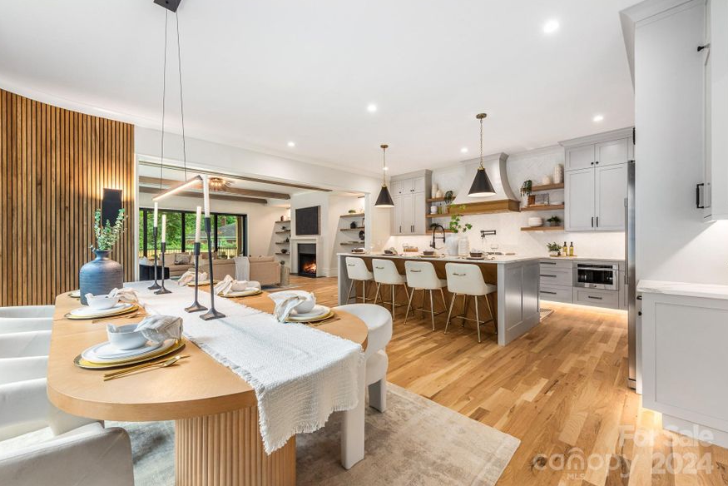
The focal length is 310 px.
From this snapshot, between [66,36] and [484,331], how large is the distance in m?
4.71

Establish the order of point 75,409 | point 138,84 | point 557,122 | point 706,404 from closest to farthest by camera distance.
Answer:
point 75,409 < point 706,404 < point 138,84 < point 557,122

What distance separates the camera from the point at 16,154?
3271 mm

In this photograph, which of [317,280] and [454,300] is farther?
[317,280]

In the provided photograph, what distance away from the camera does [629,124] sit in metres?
4.28

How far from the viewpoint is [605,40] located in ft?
8.06

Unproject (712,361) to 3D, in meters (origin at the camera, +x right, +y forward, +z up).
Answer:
(1.83, 1.62, -0.62)

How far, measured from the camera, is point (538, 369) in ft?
8.56

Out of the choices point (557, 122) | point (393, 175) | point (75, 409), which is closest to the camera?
point (75, 409)

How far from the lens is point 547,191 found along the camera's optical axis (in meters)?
5.61

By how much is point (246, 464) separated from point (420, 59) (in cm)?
305

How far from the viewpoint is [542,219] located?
5617 millimetres

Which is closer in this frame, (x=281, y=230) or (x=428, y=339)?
(x=428, y=339)

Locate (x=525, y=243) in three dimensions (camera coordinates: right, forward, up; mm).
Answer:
(3058, 5851, -10)

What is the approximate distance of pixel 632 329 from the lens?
7.87 ft

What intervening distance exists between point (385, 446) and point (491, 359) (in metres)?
1.58

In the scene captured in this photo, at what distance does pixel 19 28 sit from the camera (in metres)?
2.32

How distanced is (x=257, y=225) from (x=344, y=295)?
7332 millimetres

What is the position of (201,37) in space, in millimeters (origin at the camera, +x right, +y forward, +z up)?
(-1273, 2442, 1608)

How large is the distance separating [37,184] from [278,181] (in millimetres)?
3104

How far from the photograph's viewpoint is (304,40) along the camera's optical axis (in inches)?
97.6

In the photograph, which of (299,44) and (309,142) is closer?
(299,44)

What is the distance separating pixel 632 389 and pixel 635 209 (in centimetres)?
131
